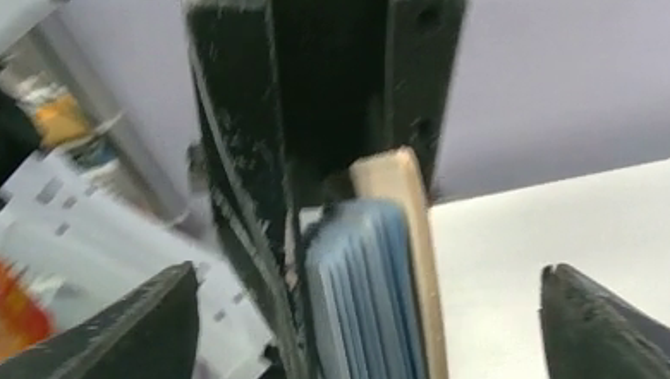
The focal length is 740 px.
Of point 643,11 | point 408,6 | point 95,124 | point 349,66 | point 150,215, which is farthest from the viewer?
point 150,215

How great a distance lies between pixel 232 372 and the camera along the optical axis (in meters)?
0.483

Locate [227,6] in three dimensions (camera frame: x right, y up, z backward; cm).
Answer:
(-2.6, 4.5, -18.2)

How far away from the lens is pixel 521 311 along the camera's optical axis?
0.616m

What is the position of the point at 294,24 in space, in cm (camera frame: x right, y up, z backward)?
(-1.1, 4.4, -20.0)

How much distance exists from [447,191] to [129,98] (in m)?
0.350

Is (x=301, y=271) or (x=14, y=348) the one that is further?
(x=14, y=348)

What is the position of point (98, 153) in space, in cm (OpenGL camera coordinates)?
(-25.3, 3.9, -81.4)

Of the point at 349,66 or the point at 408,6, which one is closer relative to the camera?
the point at 408,6

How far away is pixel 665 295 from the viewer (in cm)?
57.0

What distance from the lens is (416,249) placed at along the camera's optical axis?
0.533ft

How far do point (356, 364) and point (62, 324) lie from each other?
0.762 m

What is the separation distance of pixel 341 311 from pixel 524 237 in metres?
0.543

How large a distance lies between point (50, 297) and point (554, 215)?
0.590 metres

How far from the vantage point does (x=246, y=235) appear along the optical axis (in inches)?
9.08

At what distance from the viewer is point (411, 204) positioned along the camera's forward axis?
0.536 feet

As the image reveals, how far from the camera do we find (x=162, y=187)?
0.838 metres

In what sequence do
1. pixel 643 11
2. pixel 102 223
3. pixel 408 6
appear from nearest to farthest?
pixel 408 6
pixel 102 223
pixel 643 11

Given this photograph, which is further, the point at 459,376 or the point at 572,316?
the point at 459,376

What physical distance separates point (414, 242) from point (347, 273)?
0.053 ft

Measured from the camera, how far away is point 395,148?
20.8 cm

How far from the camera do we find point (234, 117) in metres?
0.197

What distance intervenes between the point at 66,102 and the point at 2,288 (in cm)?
20.1
